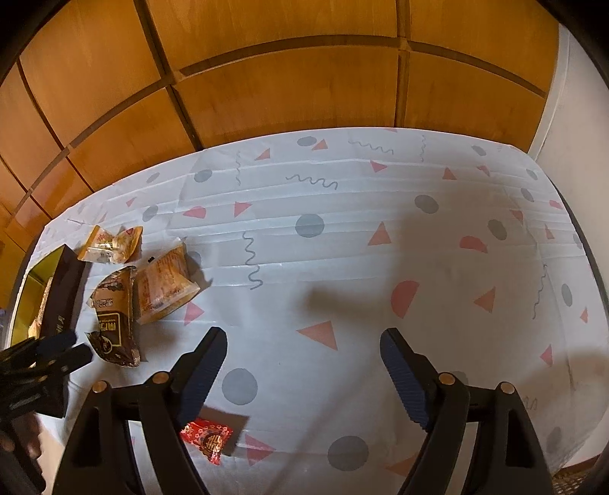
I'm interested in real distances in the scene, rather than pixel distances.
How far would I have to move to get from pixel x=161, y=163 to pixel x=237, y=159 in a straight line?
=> approx 19.2cm
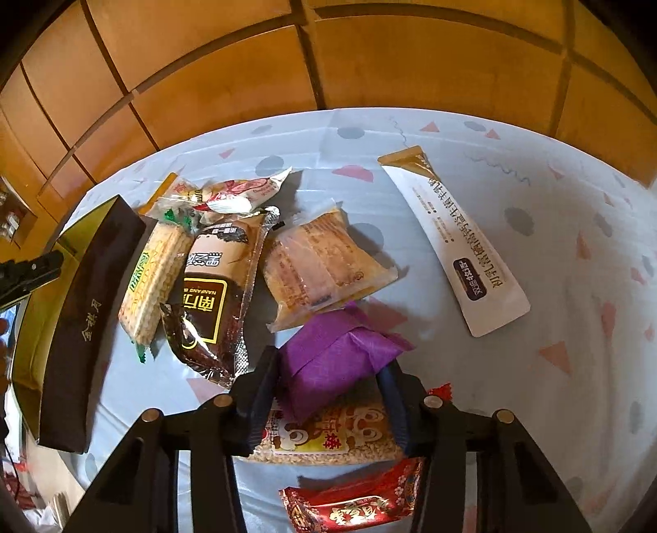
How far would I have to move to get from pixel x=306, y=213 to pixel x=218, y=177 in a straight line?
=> approx 13.5cm
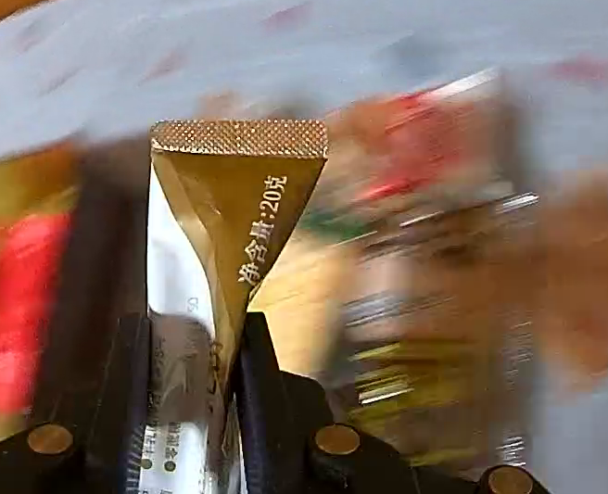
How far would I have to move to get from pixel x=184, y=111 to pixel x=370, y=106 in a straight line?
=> approx 12.5cm
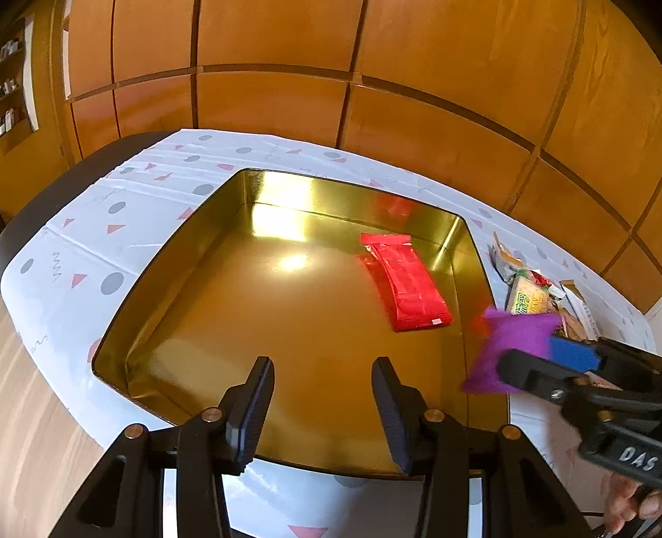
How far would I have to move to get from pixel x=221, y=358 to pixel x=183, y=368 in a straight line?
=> approx 3.2cm
